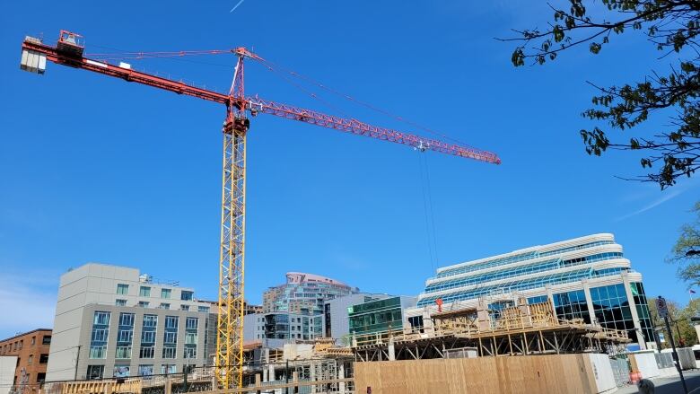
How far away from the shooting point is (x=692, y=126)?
7.11 metres

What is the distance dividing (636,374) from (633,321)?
59.9ft

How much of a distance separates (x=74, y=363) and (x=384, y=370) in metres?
70.6

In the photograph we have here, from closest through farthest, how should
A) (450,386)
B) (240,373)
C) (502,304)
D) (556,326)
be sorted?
(450,386) < (556,326) < (240,373) < (502,304)

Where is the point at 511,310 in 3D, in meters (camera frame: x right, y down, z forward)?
(12.95, 9.16, 38.72)

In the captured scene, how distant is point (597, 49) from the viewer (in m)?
7.23

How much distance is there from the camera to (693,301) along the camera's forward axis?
70.8 meters

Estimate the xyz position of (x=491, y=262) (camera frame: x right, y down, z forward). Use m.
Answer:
(23.25, 10.78, 79.25)

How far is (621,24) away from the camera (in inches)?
236

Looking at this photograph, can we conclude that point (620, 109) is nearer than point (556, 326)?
Yes

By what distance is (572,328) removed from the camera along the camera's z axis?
33.1 meters

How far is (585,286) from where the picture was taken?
59781 mm

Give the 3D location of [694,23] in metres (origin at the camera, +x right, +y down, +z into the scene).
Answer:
(4.83, -2.43, 6.76)

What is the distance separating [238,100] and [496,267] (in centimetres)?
4652

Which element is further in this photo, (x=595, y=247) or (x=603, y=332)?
(x=595, y=247)

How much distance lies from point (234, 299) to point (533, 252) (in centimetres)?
4584

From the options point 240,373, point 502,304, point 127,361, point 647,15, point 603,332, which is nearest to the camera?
point 647,15

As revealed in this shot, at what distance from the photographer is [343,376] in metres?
48.6

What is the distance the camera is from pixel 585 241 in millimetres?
68062

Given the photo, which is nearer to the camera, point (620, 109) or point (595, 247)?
point (620, 109)

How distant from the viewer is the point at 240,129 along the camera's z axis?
63.7m

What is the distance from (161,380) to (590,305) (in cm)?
5365

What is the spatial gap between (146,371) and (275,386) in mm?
69580
